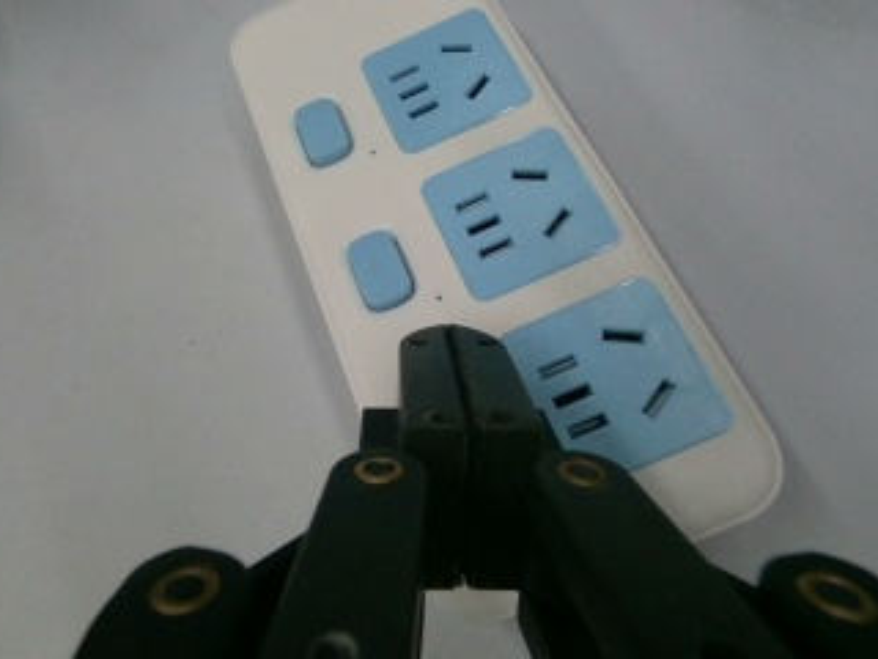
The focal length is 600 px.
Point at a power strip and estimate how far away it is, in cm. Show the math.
Location: (465, 223)
Edges: (345, 367), (618, 193)
Size in pixels = √((618 - 345)² + (367 - 193)²) = 324 px
Real size ≈ 7.0 cm
Distance from the camera = focal length · real size / size in pixels = 600 · 7.0 / 324 = 13.0 cm
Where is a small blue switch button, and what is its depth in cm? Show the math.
Location: (385, 281)
Edges: (358, 280), (404, 261)
Size in pixels = √((404 - 358)² + (280 - 261)²) = 50 px
Real size ≈ 1.1 cm
Distance from the camera = focal length · real size / size in pixels = 600 · 1.1 / 50 = 13.2 cm
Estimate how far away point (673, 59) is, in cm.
17.0
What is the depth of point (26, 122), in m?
0.215
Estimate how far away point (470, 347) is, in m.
0.092
